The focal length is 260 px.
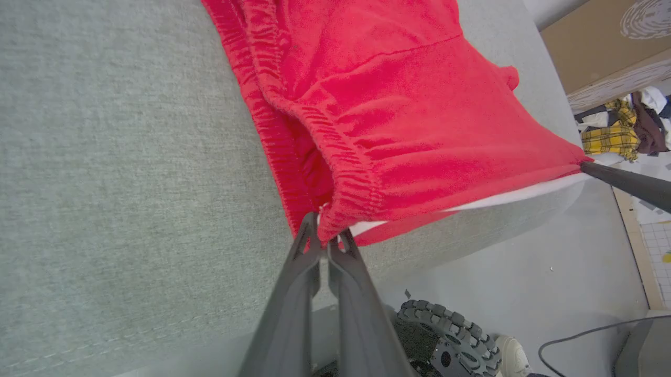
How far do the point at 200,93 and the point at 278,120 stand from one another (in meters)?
0.042

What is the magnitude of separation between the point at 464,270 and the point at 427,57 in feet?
2.406

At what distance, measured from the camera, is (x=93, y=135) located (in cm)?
11.3

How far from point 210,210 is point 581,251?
1636 millimetres

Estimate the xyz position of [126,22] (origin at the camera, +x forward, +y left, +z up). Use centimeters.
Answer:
(12.1, 10.0, 7.8)

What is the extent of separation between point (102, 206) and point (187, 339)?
83 mm

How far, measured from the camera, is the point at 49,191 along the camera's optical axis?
105 mm

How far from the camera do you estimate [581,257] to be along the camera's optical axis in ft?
3.818

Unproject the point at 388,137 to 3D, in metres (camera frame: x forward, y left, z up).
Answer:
(0.154, -0.033, 0.026)

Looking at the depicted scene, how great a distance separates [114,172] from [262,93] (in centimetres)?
7.9

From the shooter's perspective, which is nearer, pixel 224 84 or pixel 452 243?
pixel 224 84

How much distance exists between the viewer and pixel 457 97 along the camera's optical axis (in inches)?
8.45

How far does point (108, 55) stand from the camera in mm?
117

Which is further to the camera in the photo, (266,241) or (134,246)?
(266,241)

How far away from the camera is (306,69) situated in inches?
6.17

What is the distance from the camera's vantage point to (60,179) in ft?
0.352

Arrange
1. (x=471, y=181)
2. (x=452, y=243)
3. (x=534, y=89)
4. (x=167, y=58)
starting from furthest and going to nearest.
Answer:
(x=534, y=89) > (x=452, y=243) > (x=471, y=181) > (x=167, y=58)

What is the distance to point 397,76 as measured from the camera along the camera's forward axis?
0.190m

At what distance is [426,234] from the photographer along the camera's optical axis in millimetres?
218

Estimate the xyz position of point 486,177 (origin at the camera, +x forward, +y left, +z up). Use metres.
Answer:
(0.175, -0.104, 0.003)

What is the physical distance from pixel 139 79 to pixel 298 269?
0.121 meters

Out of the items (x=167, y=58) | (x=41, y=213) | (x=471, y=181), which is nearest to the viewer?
(x=41, y=213)
